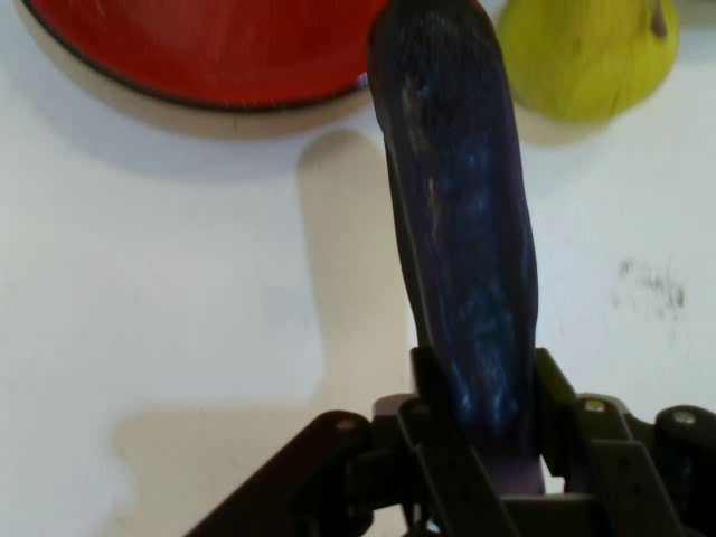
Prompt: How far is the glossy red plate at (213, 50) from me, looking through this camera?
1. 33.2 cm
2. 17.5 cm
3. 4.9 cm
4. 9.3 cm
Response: 1.

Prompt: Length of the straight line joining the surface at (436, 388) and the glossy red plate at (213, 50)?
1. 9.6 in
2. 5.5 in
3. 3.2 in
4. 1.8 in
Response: 1.

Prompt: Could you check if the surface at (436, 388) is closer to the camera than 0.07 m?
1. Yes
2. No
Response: 2.

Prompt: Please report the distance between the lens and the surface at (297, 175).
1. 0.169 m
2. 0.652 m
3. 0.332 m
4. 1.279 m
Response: 3.

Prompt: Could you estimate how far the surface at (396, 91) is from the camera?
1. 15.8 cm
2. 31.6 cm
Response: 1.

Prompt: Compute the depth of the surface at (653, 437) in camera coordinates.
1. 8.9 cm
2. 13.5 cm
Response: 2.

